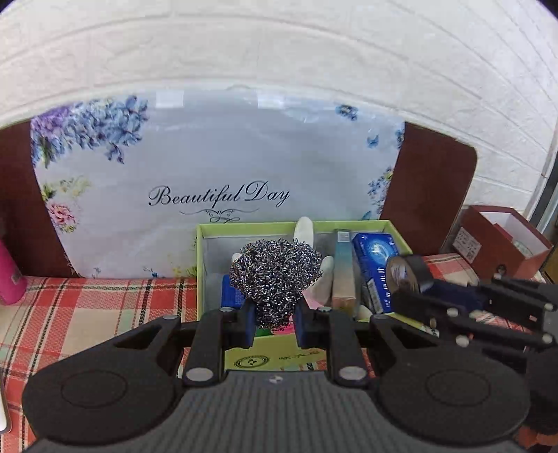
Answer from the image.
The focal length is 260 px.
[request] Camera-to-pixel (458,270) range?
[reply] 430 millimeters.
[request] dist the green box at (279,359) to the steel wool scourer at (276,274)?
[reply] 154 millimeters.
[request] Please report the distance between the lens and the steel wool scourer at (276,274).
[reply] 142 millimeters.
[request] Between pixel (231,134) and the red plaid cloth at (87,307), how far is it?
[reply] 303 millimeters.
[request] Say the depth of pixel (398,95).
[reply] 292 millimeters.
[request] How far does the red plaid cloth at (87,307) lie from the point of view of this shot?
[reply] 286 millimeters.
